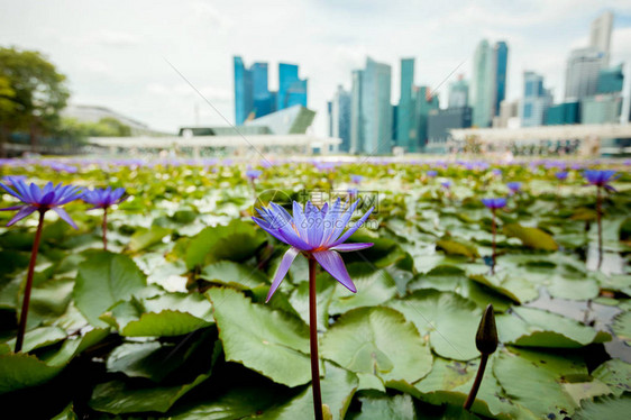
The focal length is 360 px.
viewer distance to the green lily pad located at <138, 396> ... 17 inches
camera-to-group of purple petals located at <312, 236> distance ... 14 inches
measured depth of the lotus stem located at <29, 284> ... 19 inches
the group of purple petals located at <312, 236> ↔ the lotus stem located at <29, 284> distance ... 16 inches
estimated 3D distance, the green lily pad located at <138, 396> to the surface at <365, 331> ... 13 inches
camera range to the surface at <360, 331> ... 22 inches
